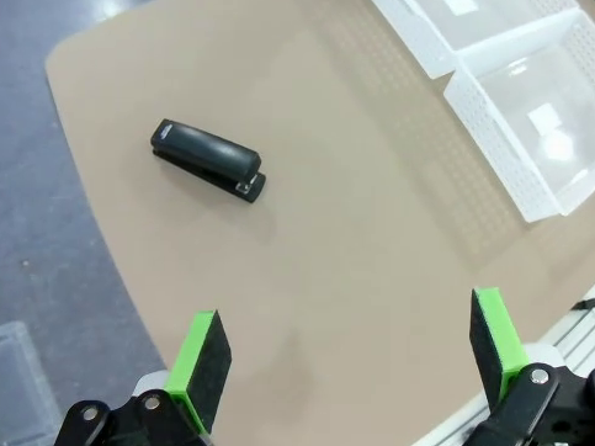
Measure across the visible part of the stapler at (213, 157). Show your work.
Actual size ≈ 12.1 cm
Edge pixels: (156, 129), (263, 182)
Apparent size = sqrt((263 - 156)^2 + (182 - 129)^2) = 119 px
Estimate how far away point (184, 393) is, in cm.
10.0
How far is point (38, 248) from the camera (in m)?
1.251
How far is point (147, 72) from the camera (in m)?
0.483
